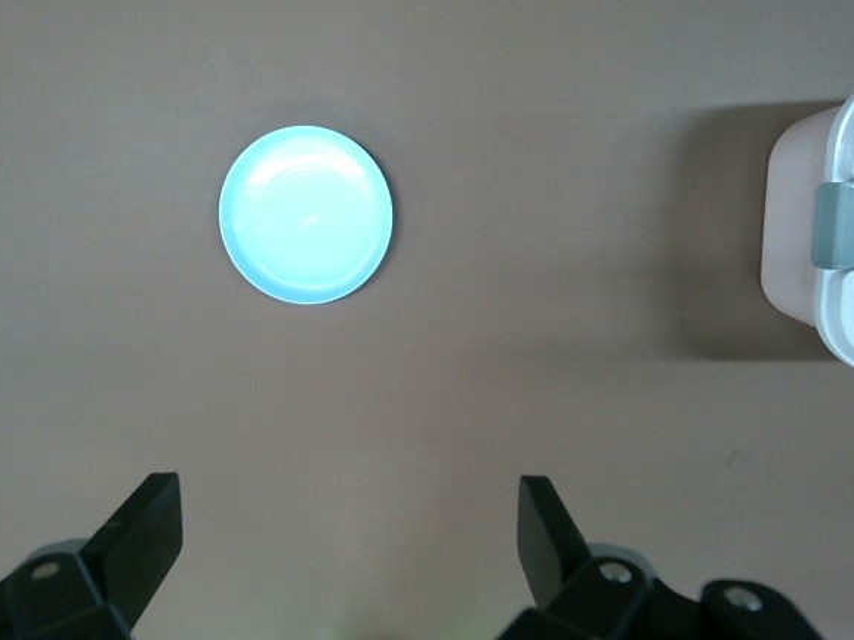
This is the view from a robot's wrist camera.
**Question:** Work out how far the gripper fingertips are from the container lid located at 832,248.
[A] 257 mm [B] 440 mm
**Answer:** [B] 440 mm

